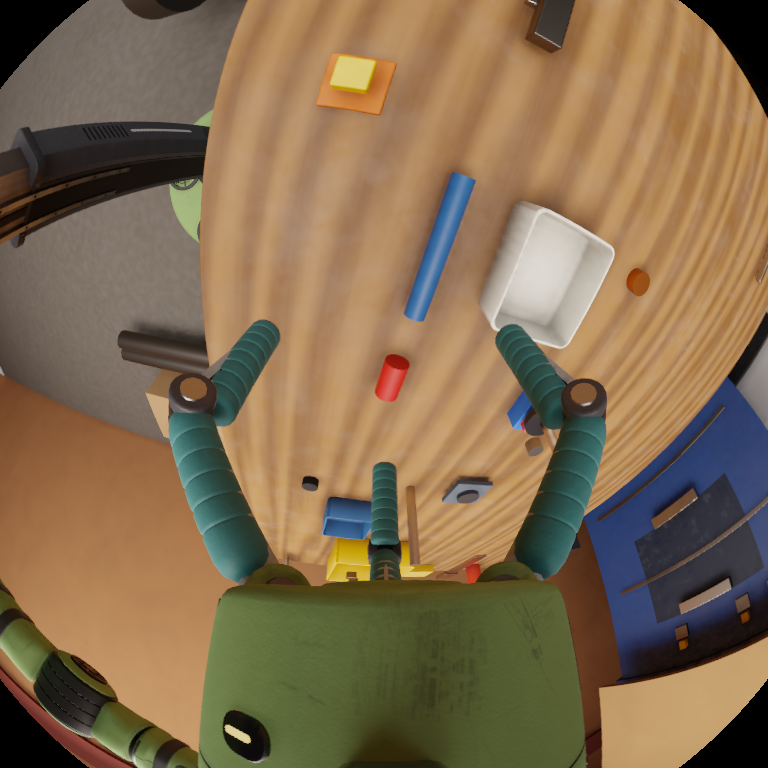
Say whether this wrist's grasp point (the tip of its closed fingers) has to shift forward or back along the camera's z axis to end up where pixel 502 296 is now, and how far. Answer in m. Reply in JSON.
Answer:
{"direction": "forward", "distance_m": 0.079}

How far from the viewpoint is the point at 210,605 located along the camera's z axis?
1165 millimetres

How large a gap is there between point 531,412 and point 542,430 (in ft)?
0.123

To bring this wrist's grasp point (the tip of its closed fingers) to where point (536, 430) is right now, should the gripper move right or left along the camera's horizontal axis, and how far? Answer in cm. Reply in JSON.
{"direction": "right", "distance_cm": 18.0}

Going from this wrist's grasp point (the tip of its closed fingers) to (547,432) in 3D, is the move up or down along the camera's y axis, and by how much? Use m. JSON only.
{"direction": "down", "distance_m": 0.052}

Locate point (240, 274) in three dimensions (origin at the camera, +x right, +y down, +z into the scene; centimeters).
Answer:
(-13.4, -10.2, 23.6)

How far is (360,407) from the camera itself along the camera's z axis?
0.351 metres

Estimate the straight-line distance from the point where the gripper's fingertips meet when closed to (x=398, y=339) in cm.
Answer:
16.6

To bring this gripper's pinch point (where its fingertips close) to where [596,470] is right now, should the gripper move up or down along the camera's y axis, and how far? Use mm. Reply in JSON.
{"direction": "down", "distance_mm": 19}

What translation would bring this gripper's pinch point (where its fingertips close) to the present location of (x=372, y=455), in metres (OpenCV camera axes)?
(-0.018, 0.102, 0.288)

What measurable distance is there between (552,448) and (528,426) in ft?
0.137

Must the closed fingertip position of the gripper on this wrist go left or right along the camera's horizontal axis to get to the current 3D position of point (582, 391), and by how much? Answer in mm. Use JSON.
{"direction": "right", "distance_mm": 53}

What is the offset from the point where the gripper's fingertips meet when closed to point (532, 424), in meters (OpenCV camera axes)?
(0.170, 0.044, 0.175)

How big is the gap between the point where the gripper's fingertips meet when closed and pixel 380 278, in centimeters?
15.0

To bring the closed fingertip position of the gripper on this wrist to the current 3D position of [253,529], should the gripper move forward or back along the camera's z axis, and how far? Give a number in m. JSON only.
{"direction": "back", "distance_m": 0.077}

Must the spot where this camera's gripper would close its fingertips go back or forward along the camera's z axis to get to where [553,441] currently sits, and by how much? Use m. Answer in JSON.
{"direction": "forward", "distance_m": 0.146}

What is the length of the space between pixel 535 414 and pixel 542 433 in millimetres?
43

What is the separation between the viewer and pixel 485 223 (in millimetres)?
210

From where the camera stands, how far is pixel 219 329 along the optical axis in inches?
10.79

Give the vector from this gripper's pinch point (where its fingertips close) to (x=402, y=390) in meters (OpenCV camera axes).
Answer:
(0.020, 0.005, 0.204)
